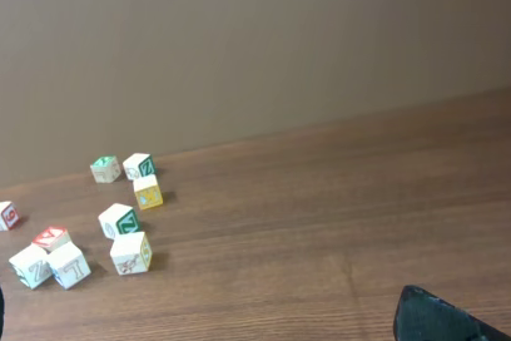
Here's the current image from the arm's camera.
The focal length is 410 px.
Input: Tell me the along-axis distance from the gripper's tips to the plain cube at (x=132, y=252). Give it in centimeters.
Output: Approx. 24.2 cm.
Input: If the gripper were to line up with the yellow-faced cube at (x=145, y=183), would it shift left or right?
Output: Left.
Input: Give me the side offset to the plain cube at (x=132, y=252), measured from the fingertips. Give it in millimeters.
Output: 65 mm left.
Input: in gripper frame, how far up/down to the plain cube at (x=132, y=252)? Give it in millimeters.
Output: 173 mm down.
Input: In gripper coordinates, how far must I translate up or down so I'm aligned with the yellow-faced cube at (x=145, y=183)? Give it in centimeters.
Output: 17.4 cm down.
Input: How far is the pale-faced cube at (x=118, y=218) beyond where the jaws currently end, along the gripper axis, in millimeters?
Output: Approx. 304 mm.
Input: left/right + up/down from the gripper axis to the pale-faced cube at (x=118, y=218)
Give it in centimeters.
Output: 9.0 cm left, then 17.6 cm down.
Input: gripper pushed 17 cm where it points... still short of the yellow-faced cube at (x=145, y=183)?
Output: Yes.
